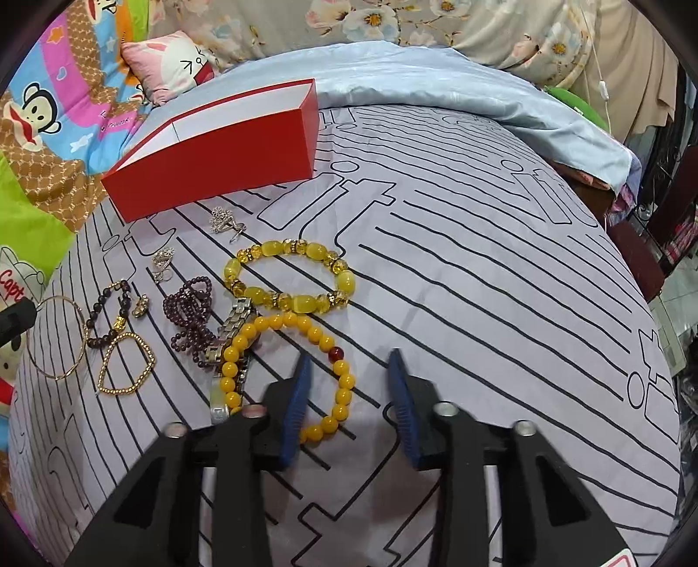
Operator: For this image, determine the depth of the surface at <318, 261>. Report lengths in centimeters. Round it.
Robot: 17 cm from the camera.
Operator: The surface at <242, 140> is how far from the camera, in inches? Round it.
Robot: Roughly 7 in from the viewpoint.
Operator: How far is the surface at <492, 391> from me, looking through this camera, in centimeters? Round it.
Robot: Its depth is about 11 cm.
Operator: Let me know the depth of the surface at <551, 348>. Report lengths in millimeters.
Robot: Its depth is about 119 mm.
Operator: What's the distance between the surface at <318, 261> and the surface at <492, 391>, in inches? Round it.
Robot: Looks like 5 in.
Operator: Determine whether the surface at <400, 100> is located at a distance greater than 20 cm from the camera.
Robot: Yep.
